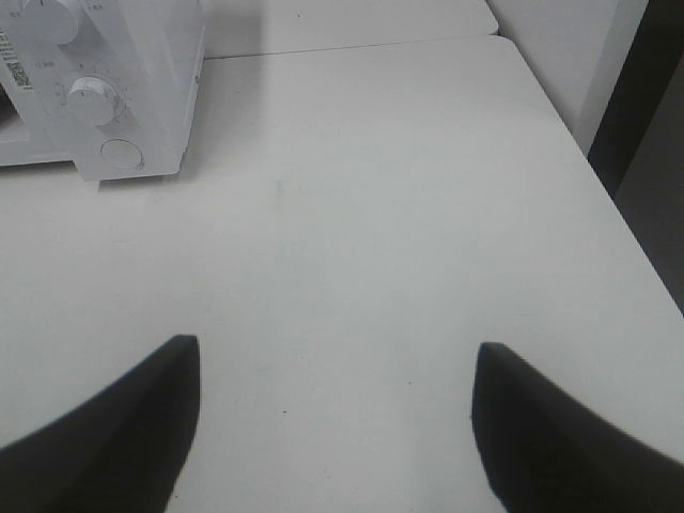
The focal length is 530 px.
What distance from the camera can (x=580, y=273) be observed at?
42.8 centimetres

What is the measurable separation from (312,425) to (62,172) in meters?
0.375

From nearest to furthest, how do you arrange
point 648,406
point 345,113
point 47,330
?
point 648,406 → point 47,330 → point 345,113

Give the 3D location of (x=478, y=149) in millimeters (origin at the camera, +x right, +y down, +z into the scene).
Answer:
(136, -88, 535)

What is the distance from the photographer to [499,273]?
1.418ft

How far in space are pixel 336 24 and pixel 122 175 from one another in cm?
36.4

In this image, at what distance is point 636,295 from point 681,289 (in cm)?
76.6

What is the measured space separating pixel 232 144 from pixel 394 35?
0.273 metres

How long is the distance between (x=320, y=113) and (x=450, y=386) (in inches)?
13.31

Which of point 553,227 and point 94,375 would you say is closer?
point 94,375

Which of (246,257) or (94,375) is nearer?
(94,375)

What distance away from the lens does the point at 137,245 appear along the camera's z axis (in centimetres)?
47.6

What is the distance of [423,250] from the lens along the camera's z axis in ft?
1.483

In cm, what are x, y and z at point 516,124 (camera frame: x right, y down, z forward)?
(18.1, -11.7, 55.7)

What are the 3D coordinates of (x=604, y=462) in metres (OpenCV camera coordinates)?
(0.039, 0.033, 0.079)

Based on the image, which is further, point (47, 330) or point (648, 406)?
point (47, 330)

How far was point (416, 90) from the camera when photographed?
608 millimetres

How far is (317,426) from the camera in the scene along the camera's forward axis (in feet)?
1.174

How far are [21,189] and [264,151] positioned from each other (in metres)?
0.240

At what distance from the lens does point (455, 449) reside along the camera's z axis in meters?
0.342

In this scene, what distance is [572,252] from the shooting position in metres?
0.441

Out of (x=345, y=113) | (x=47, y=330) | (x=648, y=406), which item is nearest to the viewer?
(x=648, y=406)

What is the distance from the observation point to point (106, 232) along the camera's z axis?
1.603 ft
